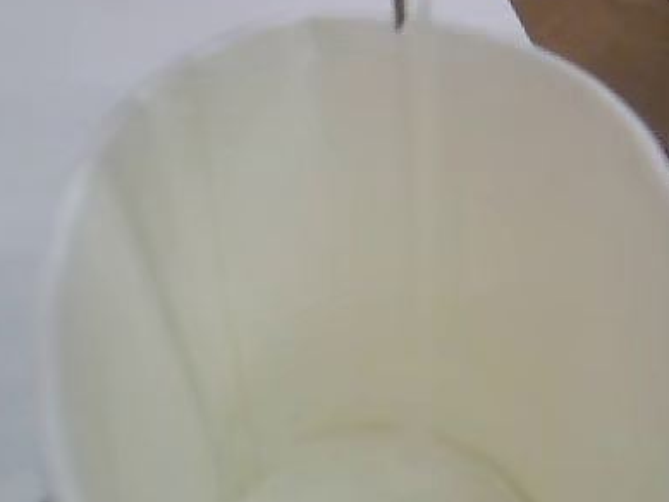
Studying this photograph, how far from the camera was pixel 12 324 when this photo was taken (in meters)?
0.285

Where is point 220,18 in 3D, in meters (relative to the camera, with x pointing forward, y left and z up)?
(0.435, 0.058, 0.120)

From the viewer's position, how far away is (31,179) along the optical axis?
342 mm

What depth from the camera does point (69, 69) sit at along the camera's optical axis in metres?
0.403

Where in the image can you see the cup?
(394, 360)

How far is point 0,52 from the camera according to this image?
41.6cm

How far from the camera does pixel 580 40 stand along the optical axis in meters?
1.681

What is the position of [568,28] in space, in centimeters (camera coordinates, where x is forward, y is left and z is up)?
(171.6, -48.2, 46.0)

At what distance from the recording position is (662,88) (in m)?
1.544

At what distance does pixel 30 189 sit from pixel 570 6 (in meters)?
1.656

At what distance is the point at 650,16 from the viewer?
1.739 m

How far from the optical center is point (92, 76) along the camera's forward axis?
397 mm
